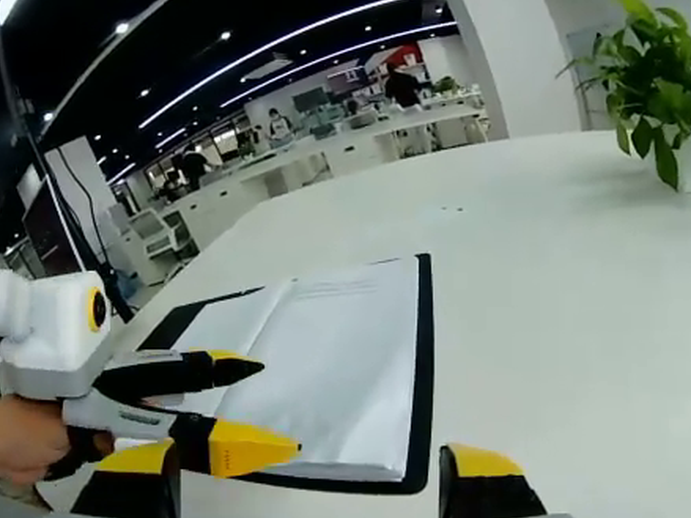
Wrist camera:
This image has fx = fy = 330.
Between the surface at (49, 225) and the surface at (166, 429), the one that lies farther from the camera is the surface at (49, 225).
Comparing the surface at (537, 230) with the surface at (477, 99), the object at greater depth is the surface at (477, 99).
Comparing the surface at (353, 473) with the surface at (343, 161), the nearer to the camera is the surface at (353, 473).
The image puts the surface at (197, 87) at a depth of 4650 millimetres.
